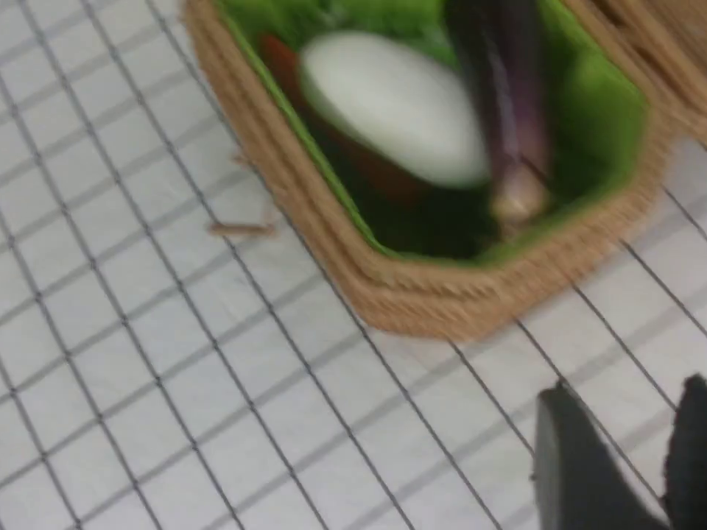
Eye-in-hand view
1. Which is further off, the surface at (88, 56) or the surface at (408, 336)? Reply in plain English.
Of the two, the surface at (88, 56) and the surface at (408, 336), the farther is the surface at (88, 56).
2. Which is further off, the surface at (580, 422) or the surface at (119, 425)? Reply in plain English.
Of the two, the surface at (580, 422) and the surface at (119, 425), the farther is the surface at (119, 425).
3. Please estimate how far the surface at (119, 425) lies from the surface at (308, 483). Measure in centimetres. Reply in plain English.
Straight-line distance, the surface at (119, 425) to the surface at (308, 483): 12.4 cm.
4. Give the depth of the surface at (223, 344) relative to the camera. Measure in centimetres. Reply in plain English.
The surface at (223, 344) appears at a camera distance of 42.2 cm.
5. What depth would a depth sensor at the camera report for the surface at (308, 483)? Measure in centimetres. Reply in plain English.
The estimated depth of the surface at (308, 483) from the camera is 39.0 cm.
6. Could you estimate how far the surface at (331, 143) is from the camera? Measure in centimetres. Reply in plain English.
Relative to the camera, the surface at (331, 143) sits at a depth of 38.6 cm.
